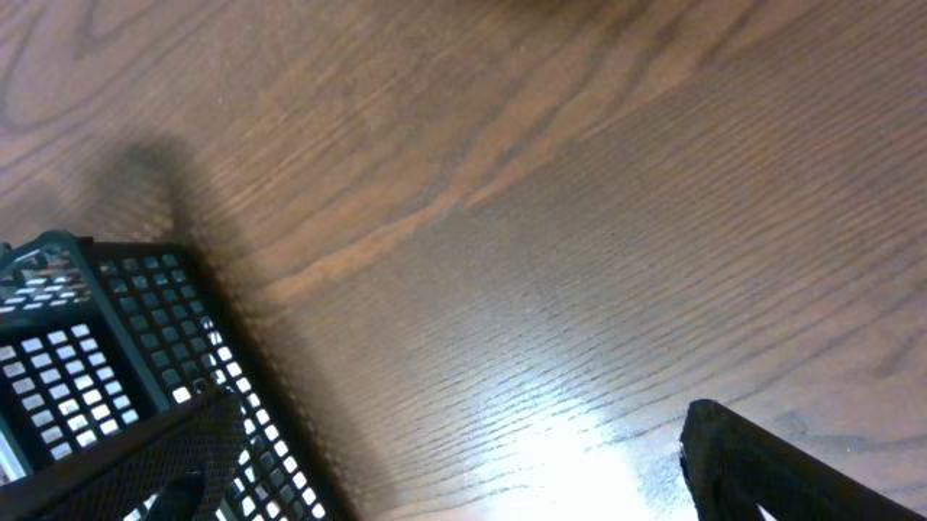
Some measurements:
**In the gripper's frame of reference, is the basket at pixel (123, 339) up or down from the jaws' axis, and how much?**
7.2 cm down

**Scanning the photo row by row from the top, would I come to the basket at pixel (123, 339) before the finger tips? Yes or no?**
yes

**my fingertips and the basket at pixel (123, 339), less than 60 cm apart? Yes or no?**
yes

